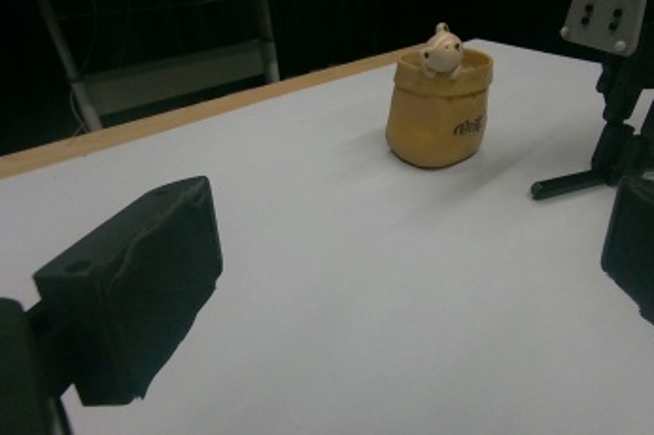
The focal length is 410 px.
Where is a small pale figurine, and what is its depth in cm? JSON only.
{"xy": [441, 53], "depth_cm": 27.9}
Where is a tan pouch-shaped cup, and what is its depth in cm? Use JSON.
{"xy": [439, 104], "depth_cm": 30.6}
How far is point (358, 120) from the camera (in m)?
0.423
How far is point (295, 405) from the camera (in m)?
0.172
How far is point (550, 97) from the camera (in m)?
0.481
